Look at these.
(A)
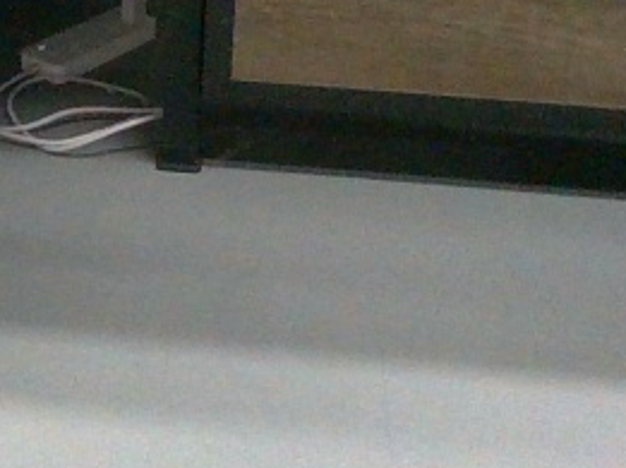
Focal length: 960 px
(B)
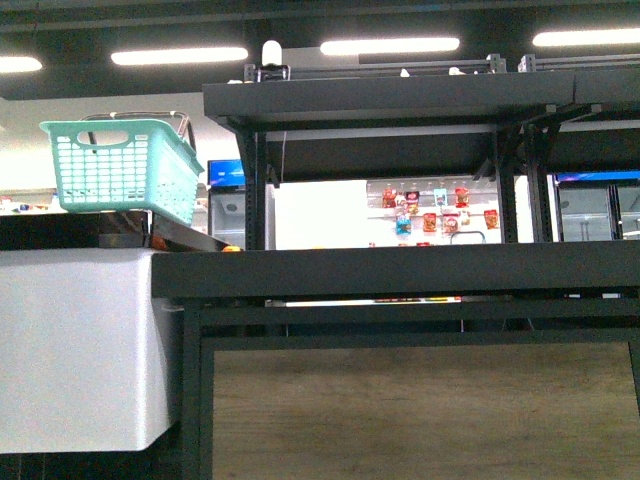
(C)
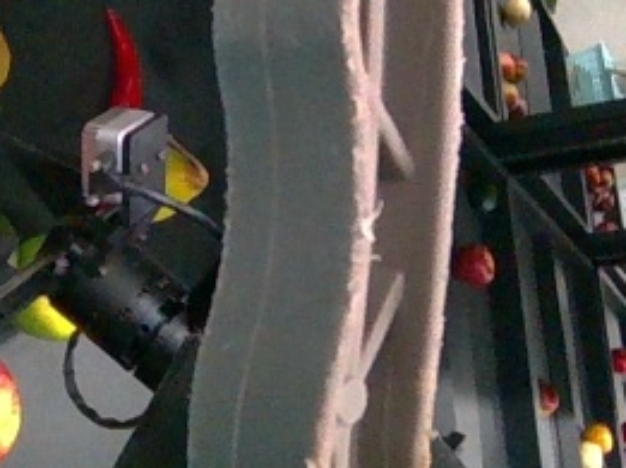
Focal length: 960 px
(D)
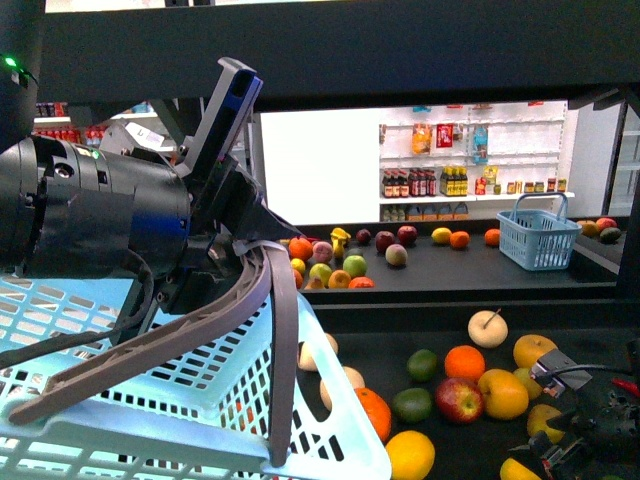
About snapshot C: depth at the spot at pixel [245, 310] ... 7 centimeters
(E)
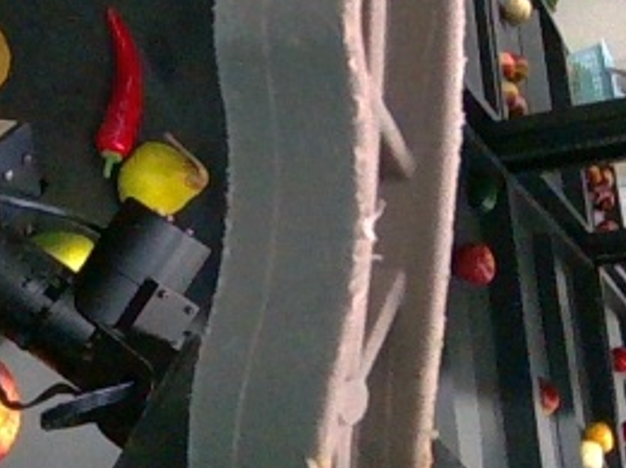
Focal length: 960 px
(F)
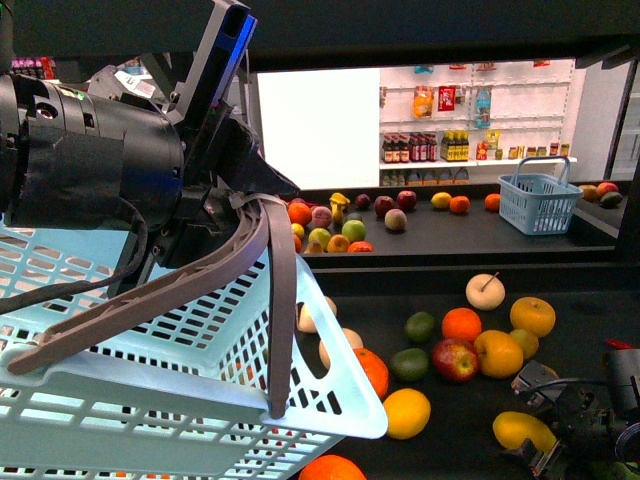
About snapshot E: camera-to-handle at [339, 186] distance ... 7 centimeters
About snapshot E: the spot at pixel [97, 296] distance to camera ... 51 centimeters
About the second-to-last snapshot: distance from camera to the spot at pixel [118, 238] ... 51 centimeters
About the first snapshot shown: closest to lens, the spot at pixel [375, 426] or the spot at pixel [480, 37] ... The spot at pixel [375, 426]
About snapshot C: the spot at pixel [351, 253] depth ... 7 centimeters
